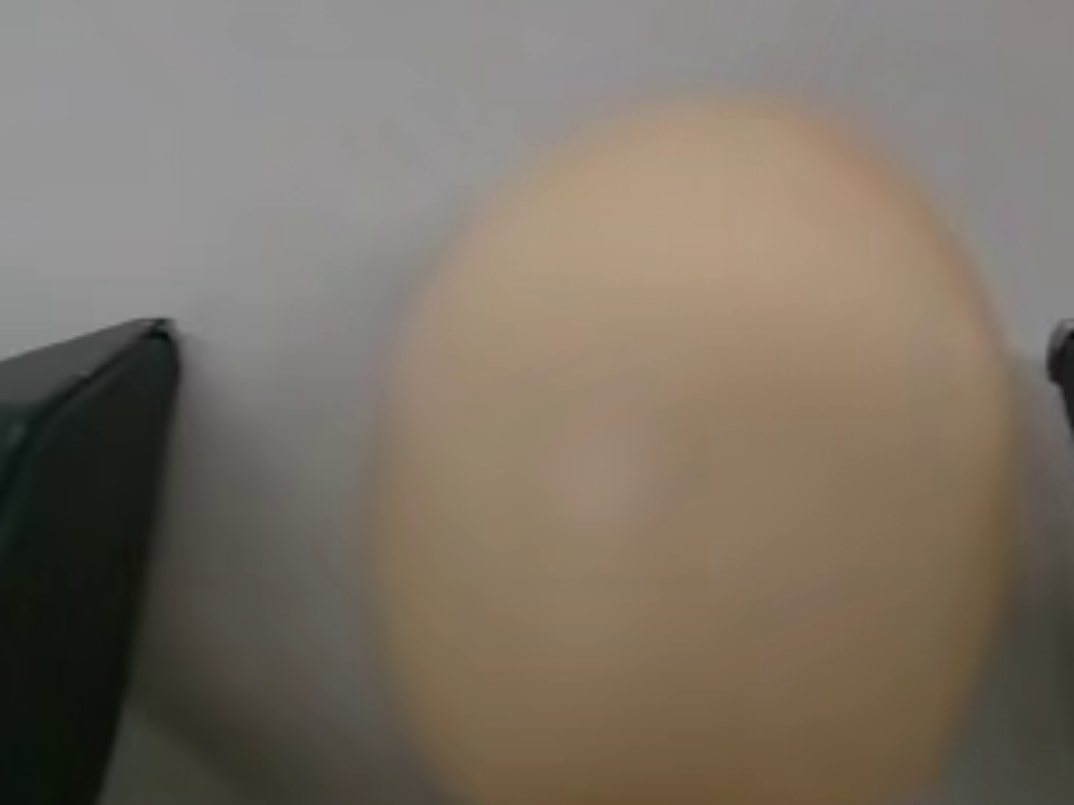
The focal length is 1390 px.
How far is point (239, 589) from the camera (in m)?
0.093
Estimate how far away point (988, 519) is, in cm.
8.4
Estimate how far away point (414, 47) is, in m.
0.113
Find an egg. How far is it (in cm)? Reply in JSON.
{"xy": [697, 477], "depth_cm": 7.6}
